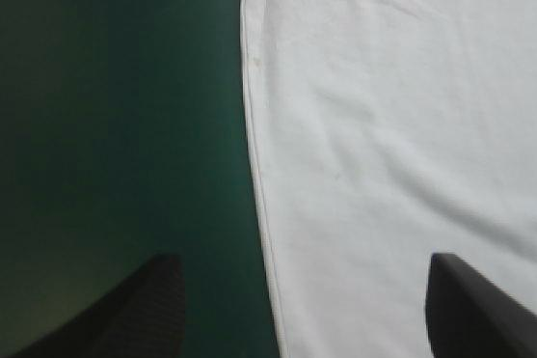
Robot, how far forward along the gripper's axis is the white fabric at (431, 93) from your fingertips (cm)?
It's 22.2 centimeters.
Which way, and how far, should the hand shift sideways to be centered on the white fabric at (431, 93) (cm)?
From here, 8.8 centimeters right.
